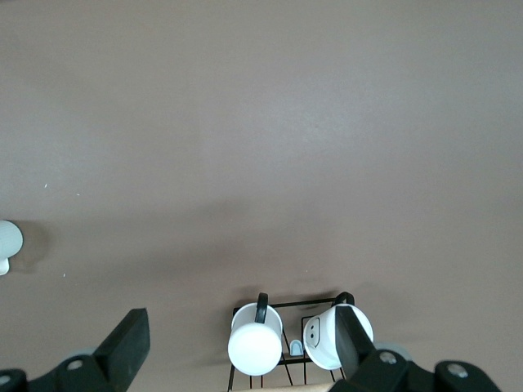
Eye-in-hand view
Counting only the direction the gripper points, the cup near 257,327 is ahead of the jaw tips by 320 millimeters.
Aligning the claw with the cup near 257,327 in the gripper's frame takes 3 millimeters right and 186 millimeters down.
